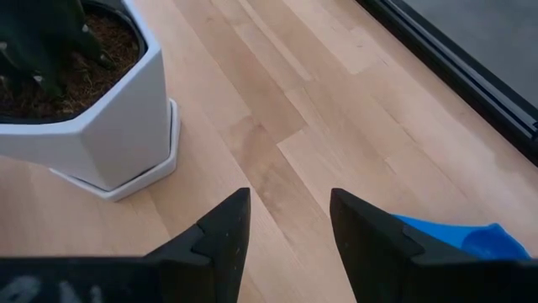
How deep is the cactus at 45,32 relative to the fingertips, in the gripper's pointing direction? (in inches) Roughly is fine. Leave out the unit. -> 3
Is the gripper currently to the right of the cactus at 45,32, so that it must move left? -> Yep.
